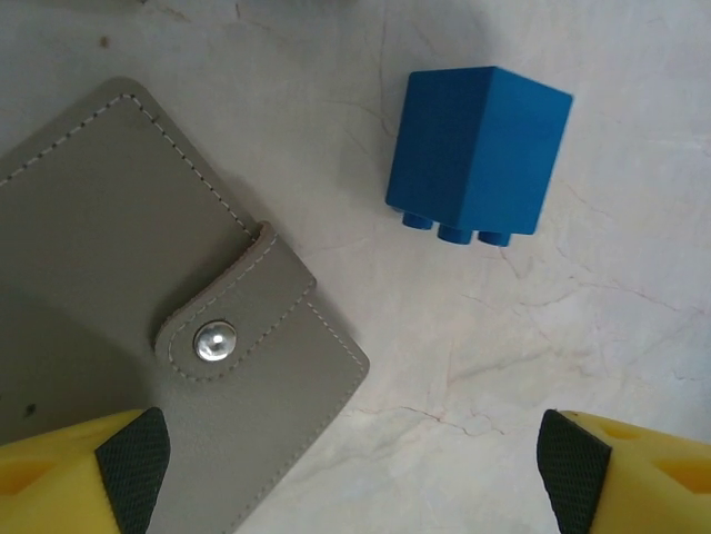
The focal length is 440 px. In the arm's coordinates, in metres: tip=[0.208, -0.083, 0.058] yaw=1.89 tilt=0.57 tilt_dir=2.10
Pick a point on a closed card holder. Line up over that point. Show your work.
Closed card holder: pixel (111, 257)
Spot straight below the gripper: (287, 364)
Gap right in the image ~ -0.036 m
Gap up in the image ~ 0.036 m
Image right, in the arm's axes = (cos(yaw), sin(yaw)) = (cos(1.89), sin(1.89)) = (-0.314, 0.949)
Image up, in the arm's axes = (-sin(yaw), cos(yaw)) = (-0.949, -0.314)
Move = gap right * image right + gap up * image up = -0.036 * (-0.314, 0.949) + 0.036 * (-0.949, -0.314) = (-0.023, -0.045) m
New position = tip + move = (0.208, -0.083) + (-0.023, -0.045) = (0.185, -0.128) m
Distance to move = sqrt((-0.023)**2 + (-0.045)**2) = 0.051 m
Already lined up (within 0.02 m)? 0.051 >= 0.02, so no
